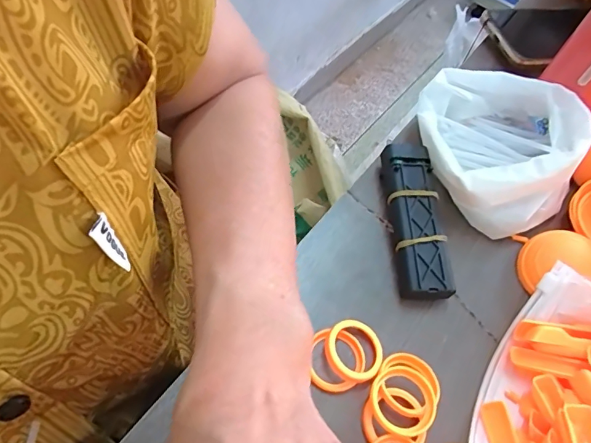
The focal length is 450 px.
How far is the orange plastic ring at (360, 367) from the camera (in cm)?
25.7
